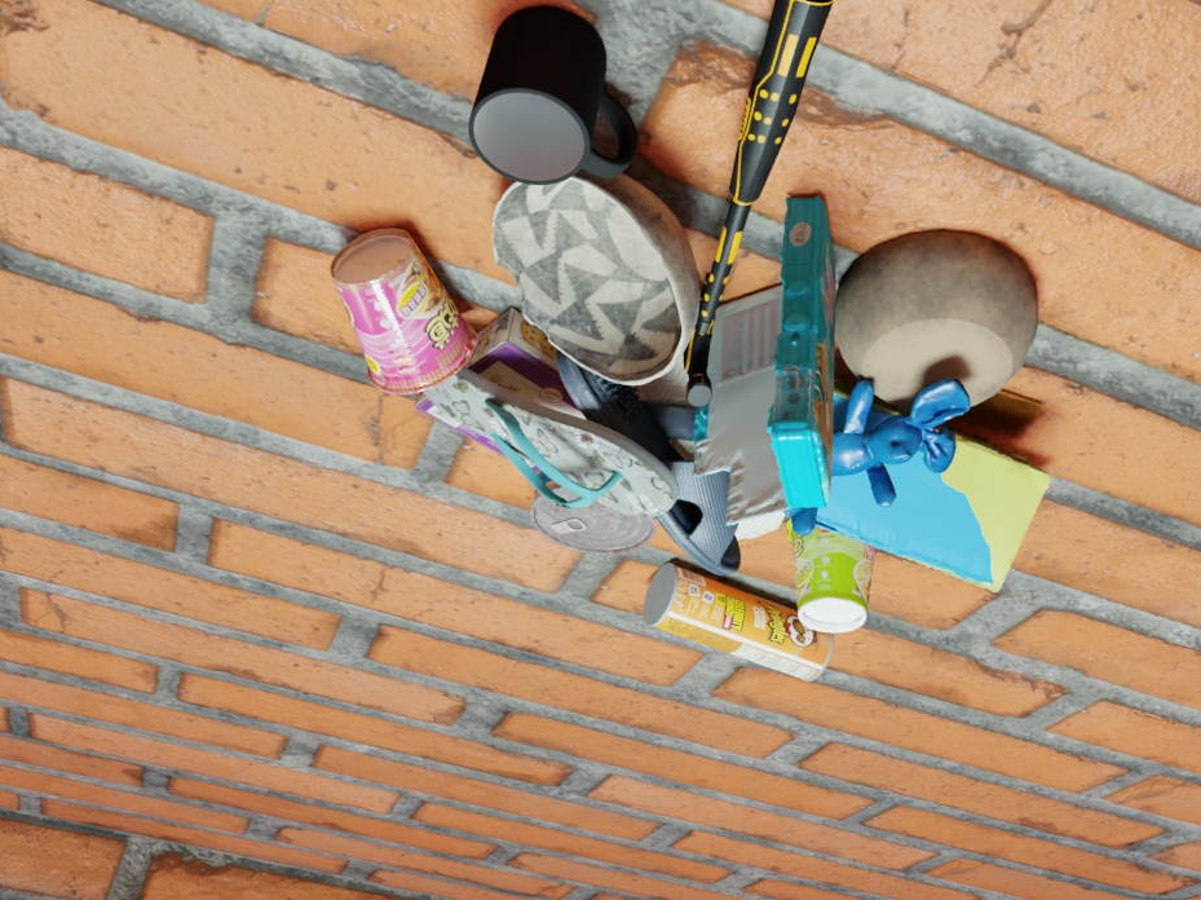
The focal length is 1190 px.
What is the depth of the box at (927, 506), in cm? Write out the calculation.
Opposite edges: (833, 452), (1027, 532)
True size ≈ 18.4 cm
Size in the image = √((1027 - 833)² + (532 - 452)²) = 210 px
Depth = focal length × true size / size in the image = 1190 × 18.4 / 210 = 104.3 cm
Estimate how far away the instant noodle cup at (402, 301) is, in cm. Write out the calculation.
Opposite edges: (352, 240), (439, 383)
True size ≈ 13.7 cm
Size in the image = √((439 - 352)² + (383 - 240)²) = 167 px
Depth = focal length × true size / size in the image = 1190 × 13.7 / 167 = 97.6 cm
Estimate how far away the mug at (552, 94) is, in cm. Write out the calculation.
Opposite edges: (545, 4), (545, 184)
True size ≈ 12.0 cm
Size in the image = 184 - 4 = 180 px
Depth = focal length × true size / size in the image = 1190 × 12.0 / 180 = 79.3 cm
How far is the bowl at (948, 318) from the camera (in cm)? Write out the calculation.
Opposite edges: (834, 318), (1037, 318)
True size ≈ 16.2 cm
Size in the image = 1037 - 834 = 203 px
Depth = focal length × true size / size in the image = 1190 × 16.2 / 203 = 95.0 cm
